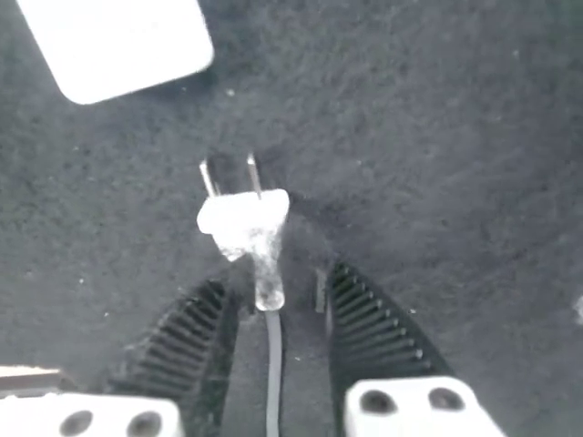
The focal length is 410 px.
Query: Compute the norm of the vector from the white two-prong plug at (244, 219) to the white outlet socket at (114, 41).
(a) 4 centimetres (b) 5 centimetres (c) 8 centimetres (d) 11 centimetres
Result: b
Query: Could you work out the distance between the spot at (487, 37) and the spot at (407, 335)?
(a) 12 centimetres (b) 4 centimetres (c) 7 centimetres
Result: c
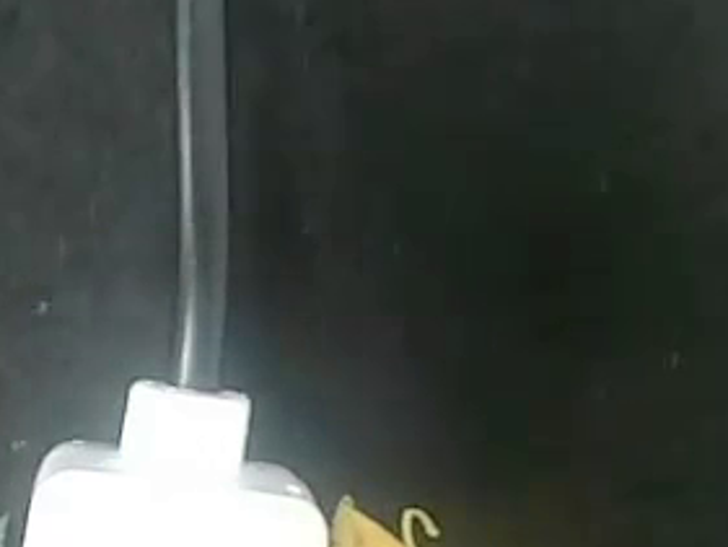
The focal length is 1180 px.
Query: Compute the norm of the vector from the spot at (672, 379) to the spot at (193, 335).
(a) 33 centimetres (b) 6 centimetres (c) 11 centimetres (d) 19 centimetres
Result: b
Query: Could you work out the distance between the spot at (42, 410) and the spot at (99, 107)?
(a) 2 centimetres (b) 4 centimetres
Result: b
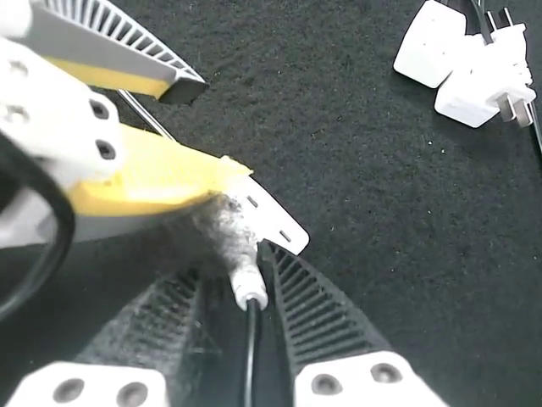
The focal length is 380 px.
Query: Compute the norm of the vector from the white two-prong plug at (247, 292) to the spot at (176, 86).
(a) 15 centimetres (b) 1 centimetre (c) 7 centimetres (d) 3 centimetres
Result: c
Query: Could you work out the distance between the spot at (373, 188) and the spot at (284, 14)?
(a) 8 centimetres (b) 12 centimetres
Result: b
